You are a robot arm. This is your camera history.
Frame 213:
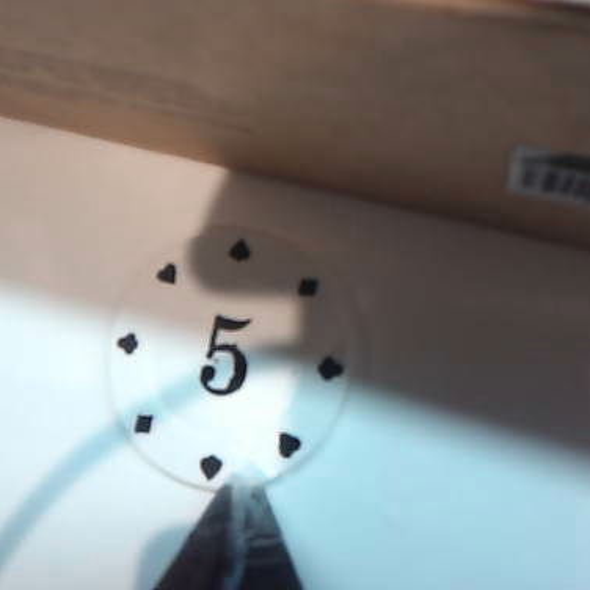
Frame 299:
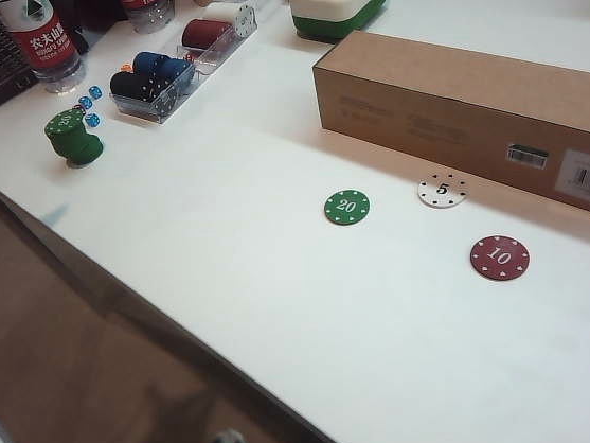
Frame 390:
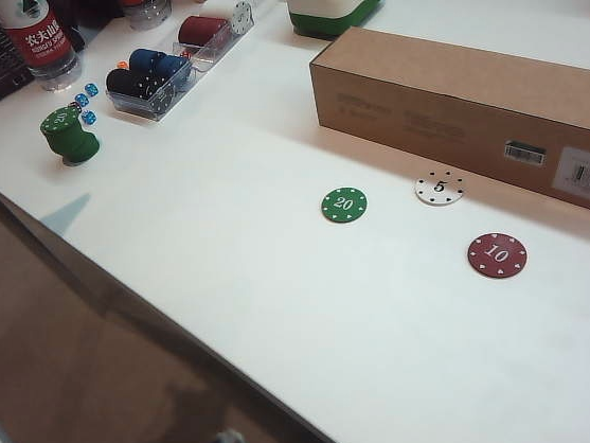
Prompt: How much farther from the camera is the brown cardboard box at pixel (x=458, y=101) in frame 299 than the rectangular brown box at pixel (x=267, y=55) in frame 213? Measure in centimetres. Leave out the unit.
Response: 30.4

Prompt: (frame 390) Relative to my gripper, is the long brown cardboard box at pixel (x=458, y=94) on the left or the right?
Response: right

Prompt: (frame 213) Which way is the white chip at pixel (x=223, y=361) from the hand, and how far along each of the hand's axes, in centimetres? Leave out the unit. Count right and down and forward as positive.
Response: [-0.5, -0.5, +1.9]

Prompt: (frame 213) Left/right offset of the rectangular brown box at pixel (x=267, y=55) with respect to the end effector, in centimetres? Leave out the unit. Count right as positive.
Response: +0.5

